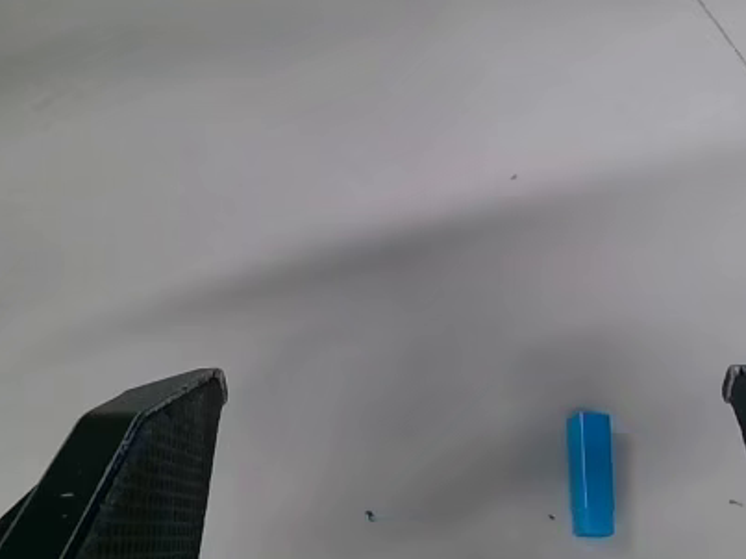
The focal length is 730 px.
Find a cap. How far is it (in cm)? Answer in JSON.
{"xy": [591, 472], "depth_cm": 19.3}
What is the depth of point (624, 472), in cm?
19.8
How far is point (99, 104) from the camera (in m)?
0.224
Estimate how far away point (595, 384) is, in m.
0.213
